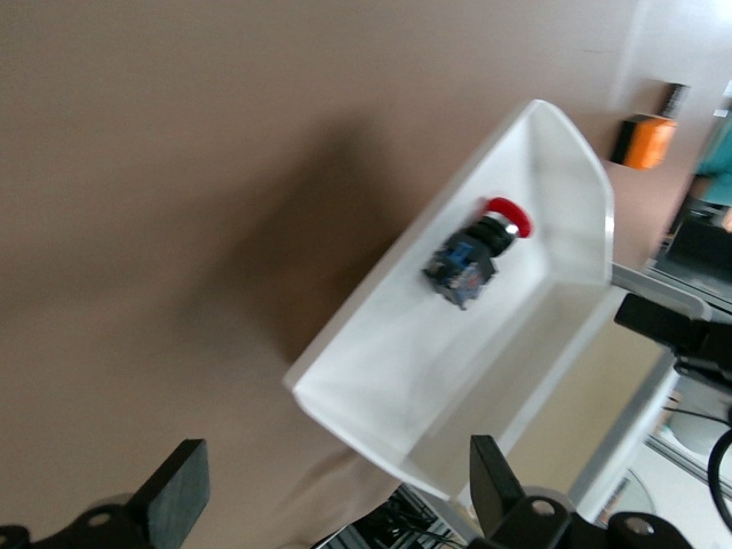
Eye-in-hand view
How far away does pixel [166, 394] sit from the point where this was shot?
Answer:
Around 39 centimeters.
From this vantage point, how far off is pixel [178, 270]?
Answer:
Around 35 centimeters.
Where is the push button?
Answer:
In a white bin
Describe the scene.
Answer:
A tilted view shows a brown surface with white open-topped bins, one holding a push button switch. An orange and black object sits farther off, and dark gripper parts show along the bottom edge. Various equipment is partly visible at the right.
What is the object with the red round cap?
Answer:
A push button switch
